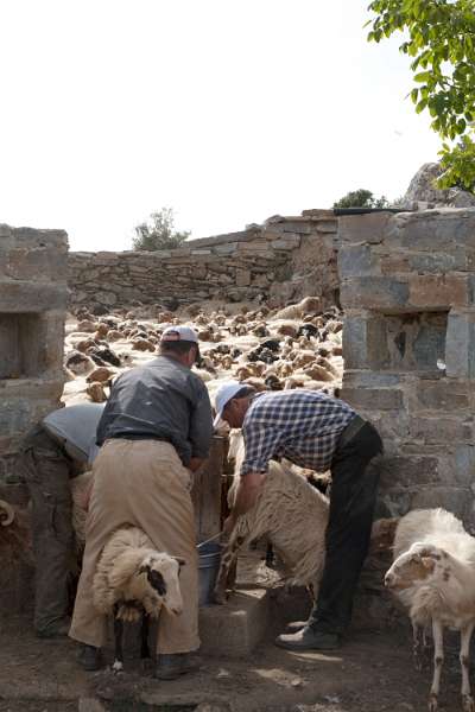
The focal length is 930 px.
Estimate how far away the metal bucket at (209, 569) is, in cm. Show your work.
Edge pixels: (209, 541), (209, 604)
True size ≈ 38.1 cm
Size in pixels = 604 − 541 = 63 px
Depth = focal length × true size ÷ size in pixels = 930 × 38.1 ÷ 63 = 562.4 cm
